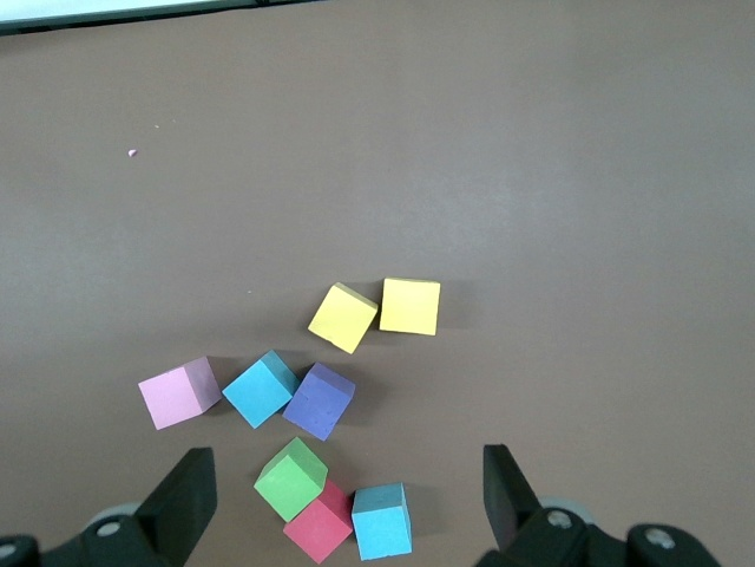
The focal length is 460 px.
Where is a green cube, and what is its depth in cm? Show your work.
Pixel: (291, 478)
Edges: (269, 503), (316, 456)
Span in the image = sqrt((316 - 269)^2 + (503 - 456)^2) = 66 px
True span: about 7.6 cm
Distance from the camera = focal length * true span / span in the image = 460 * 7.6 / 66 = 53.0 cm
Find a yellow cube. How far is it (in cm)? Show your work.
Pixel: (345, 315)
Edges: (330, 340), (358, 293)
Span in the image = sqrt((358 - 330)^2 + (340 - 293)^2) = 55 px
True span: about 6.2 cm
Distance from the camera = focal length * true span / span in the image = 460 * 6.2 / 55 = 51.9 cm
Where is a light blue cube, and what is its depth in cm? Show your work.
Pixel: (381, 510)
Edges: (354, 526), (408, 517)
Span in the image = sqrt((408 - 354)^2 + (526 - 517)^2) = 55 px
True span: about 6.5 cm
Distance from the camera = focal length * true span / span in the image = 460 * 6.5 / 55 = 54.4 cm
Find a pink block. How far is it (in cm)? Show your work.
Pixel: (321, 528)
Edges: (307, 506), (344, 540)
Span in the image = sqrt((344 - 307)^2 + (540 - 506)^2) = 50 px
True span: about 5.9 cm
Distance from the camera = focal length * true span / span in the image = 460 * 5.9 / 50 = 54.3 cm
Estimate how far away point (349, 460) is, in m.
0.592
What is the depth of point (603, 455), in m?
0.580
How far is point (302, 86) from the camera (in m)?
0.568
